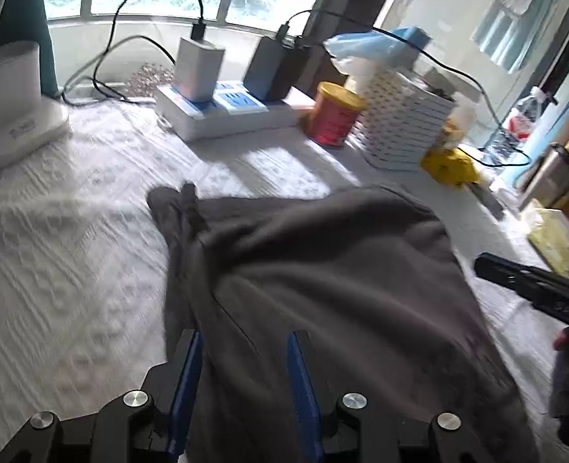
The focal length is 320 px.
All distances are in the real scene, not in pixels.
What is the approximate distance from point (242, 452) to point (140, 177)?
7.61 inches

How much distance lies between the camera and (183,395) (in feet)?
0.250

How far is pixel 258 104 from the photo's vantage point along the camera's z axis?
12.14 inches

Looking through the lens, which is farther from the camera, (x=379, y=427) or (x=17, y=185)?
(x=17, y=185)

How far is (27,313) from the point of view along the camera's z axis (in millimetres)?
119

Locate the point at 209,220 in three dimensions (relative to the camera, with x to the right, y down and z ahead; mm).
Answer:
(-49, -8, 201)

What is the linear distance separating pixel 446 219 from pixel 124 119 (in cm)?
36.9

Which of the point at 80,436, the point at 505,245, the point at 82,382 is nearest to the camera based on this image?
the point at 80,436

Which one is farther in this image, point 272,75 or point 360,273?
point 272,75

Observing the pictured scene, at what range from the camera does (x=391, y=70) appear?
1.006 feet

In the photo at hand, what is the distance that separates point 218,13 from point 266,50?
1.639m

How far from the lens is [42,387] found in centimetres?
10.1

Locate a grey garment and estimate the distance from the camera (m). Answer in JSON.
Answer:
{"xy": [341, 290], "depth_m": 0.187}

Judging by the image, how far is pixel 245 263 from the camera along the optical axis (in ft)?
0.616

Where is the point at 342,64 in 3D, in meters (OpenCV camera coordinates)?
(0.070, -0.189, 0.322)

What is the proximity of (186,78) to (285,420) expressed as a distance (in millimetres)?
276

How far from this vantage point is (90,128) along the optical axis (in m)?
0.234

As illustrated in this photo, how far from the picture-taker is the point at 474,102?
348 millimetres

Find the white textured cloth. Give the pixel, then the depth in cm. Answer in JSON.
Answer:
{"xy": [5, 280], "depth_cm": 12.3}

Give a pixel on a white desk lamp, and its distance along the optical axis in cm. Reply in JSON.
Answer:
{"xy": [5, 99], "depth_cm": 16.6}
